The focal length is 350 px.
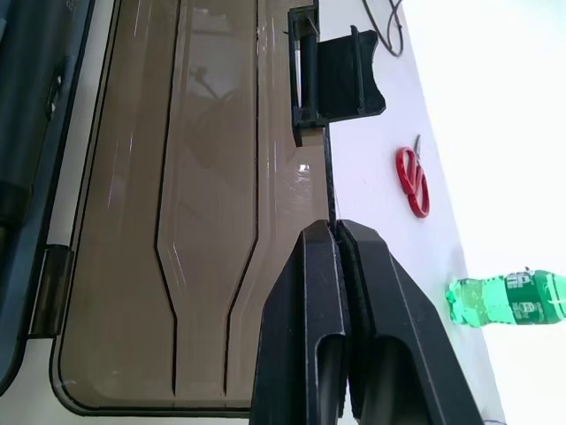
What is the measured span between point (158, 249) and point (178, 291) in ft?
0.060

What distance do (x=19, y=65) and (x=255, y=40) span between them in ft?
0.335

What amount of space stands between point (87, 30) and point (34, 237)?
0.096 metres

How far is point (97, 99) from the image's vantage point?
0.484 ft

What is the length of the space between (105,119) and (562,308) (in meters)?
0.481

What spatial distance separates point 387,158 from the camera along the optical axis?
43.5 cm

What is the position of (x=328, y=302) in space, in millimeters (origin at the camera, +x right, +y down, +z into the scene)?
(9, 16, 63)

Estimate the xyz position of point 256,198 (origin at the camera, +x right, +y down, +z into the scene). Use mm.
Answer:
(-9, -6, 149)

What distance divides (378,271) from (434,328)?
0.014m

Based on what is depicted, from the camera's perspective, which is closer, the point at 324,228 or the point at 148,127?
the point at 324,228

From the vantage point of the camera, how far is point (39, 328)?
0.115 meters

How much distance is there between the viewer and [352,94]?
0.119 metres

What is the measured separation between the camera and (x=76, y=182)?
0.438ft

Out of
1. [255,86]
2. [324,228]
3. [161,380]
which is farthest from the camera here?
[255,86]

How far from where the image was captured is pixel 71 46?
141 millimetres

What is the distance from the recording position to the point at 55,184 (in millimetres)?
129

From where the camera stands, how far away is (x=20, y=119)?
4.63 inches

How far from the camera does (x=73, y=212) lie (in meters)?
0.130

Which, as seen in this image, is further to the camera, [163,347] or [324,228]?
[163,347]

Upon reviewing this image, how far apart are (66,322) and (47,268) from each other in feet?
0.066

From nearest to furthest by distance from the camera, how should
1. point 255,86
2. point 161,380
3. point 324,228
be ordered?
point 324,228 < point 161,380 < point 255,86

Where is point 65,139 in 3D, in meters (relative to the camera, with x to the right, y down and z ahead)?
(-0.084, -0.028, 0.136)

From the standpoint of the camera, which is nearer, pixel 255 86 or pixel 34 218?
pixel 34 218
